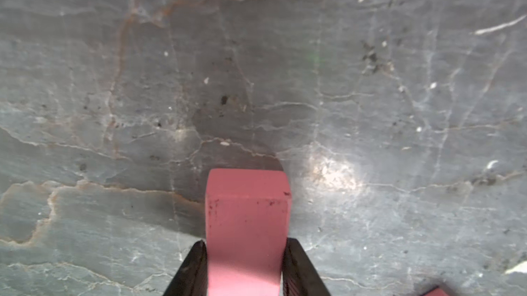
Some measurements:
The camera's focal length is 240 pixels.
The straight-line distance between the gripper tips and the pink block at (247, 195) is 34 mm.
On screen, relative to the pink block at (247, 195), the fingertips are lower.
